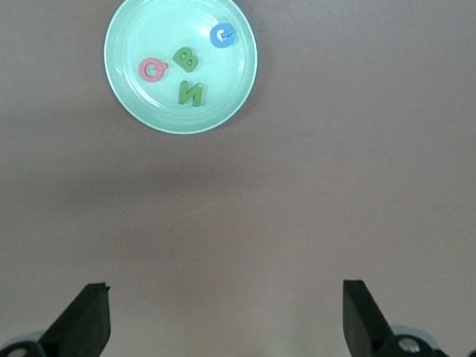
Prompt: to point at the green plate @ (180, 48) how must the gripper move in left right and up down
Report lengths in inches. Round it.
Response: 3 to the left / 6 up

Prompt: Is the green plate beyond where the jaws end up after a 7.5 in advance along their pointing direction? Yes or no?
Response: Yes

